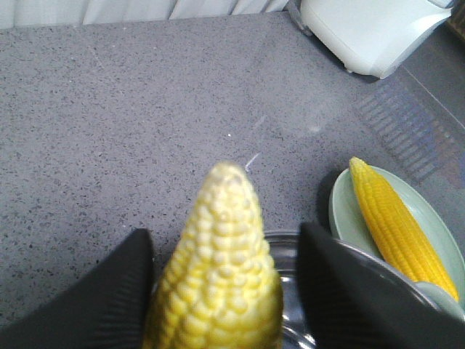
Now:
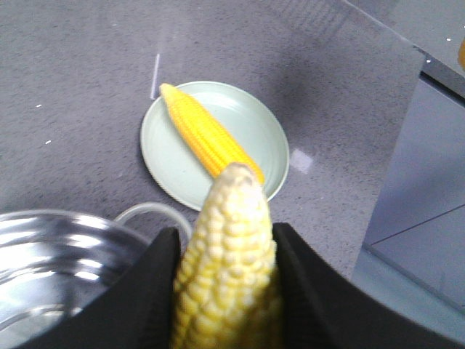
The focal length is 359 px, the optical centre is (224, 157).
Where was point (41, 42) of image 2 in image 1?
[238, 80]
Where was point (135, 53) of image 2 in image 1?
[314, 121]
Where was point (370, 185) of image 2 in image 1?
out of view
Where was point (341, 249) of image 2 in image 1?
out of view
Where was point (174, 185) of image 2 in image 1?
hidden
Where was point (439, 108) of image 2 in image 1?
out of view
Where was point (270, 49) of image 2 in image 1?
[426, 163]
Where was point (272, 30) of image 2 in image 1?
[425, 147]
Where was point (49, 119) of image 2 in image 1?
[240, 152]
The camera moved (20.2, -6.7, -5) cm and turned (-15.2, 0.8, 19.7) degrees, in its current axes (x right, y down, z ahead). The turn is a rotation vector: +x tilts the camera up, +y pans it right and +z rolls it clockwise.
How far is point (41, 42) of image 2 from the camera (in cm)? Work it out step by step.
Match in image 1: (238, 80)
Lens distortion: small
Without the rotation = (238, 80) rotated by (15.2, -0.8, -19.7) degrees = (187, -26)
Disparity in x = 187 - 41 = 146 px
Pixels from centre = 187 - 224 = -37 px
Depth = (focal length * move right - pixels from centre * move ahead) / disparity = (359 * 20.2 - (-37) * (-5)) / 146 = (7251.8 - 185) / 146 = 7066.8 / 146 = 48.4 cm
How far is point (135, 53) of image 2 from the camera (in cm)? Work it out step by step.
Match in image 1: (314, 121)
Lens distortion: small
Without the rotation = (314, 121) rotated by (15.2, -0.8, -19.7) degrees = (280, -9)
Disparity in x = 280 - 135 = 145 px
Pixels from centre = 280 - 224 = 56 px
Depth = (focal length * move right - pixels from centre * move ahead) / disparity = (359 * 20.2 - 56 * (-5)) / 145 = (7251.8 - (-280)) / 145 = 7531.8 / 145 = 51.9 cm
